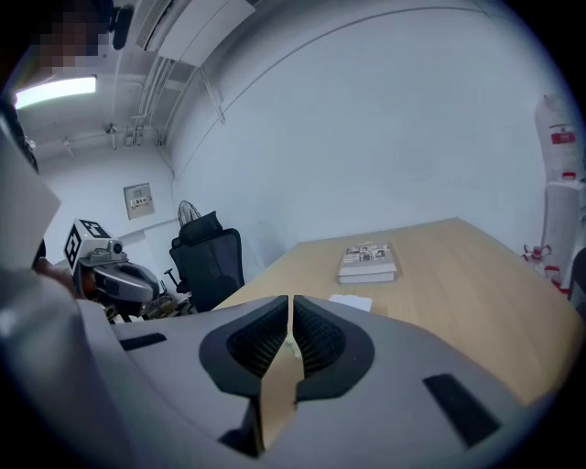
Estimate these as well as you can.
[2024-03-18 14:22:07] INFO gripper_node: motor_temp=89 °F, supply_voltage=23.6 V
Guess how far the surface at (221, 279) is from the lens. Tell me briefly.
About 84 cm.
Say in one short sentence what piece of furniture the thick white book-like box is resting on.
The white book-like box is on a light wooden table.
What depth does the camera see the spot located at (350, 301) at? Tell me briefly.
Roughly 26 cm from the viewpoint.
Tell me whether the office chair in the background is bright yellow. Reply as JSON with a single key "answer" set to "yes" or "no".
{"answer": "no"}
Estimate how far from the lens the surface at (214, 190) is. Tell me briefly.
It's roughly 146 cm from the lens.
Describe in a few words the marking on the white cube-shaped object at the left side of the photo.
Black-and-white square fiducial-style pattern
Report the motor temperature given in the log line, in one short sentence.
The motor temperature is 89 °F.
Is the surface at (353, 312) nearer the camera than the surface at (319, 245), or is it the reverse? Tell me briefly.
The surface at (353, 312), I think.
